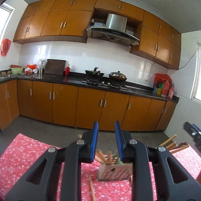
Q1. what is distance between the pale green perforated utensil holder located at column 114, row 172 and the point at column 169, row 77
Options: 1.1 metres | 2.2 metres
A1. 2.2 metres

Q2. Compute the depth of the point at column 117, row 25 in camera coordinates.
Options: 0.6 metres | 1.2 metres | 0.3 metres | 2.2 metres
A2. 1.2 metres

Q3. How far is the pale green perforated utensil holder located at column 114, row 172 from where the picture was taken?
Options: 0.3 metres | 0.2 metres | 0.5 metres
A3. 0.2 metres

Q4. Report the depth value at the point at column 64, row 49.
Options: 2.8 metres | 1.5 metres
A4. 1.5 metres

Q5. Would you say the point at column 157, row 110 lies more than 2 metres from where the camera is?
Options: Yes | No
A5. No

